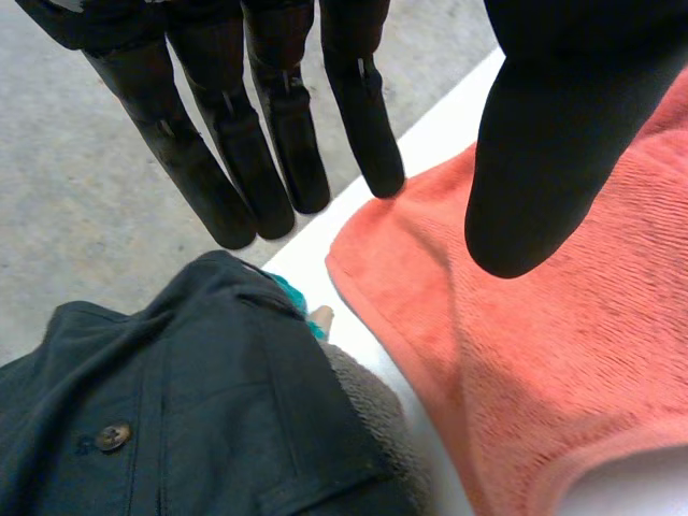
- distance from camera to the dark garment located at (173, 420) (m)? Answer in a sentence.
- I'd say 0.199 metres.
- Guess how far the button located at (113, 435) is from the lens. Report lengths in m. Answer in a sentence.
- Its depth is about 0.198 metres.
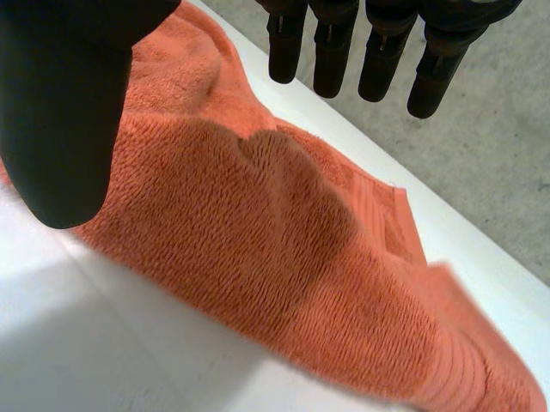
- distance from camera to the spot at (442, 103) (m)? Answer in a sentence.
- I'd say 0.519 metres.
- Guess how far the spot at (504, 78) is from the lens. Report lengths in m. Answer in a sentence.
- Its depth is about 0.474 metres.
